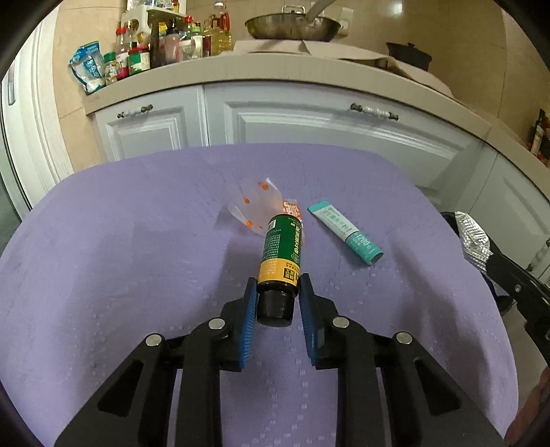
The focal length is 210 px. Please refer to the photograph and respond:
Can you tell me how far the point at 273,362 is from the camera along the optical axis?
0.367ft

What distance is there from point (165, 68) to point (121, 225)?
1.287 ft

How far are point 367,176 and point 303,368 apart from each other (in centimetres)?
27.0

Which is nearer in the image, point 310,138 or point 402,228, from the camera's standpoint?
point 402,228

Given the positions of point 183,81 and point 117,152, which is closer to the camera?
point 183,81

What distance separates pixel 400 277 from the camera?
0.521ft

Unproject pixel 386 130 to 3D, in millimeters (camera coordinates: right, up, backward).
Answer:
(263, 244, -418)

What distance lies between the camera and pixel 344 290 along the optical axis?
0.495ft

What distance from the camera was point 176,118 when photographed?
418mm

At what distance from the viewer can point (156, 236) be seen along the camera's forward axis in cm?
18.2

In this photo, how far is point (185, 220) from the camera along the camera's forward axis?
0.200m

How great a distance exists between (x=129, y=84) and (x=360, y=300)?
0.635 metres

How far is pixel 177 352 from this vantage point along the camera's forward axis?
0.063 meters

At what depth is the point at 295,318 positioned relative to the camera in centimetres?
13.4

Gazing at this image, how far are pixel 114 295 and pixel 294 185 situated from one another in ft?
0.740

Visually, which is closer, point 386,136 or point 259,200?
point 259,200

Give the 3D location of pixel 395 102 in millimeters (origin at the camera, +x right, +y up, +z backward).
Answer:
(266, 291, -359)

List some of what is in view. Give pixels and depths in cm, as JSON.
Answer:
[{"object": "purple-covered worktop", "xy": [138, 241], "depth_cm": 17.6}, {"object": "white cabinets", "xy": [309, 120], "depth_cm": 42.9}, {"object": "green bottle", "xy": [282, 251], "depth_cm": 12.0}]
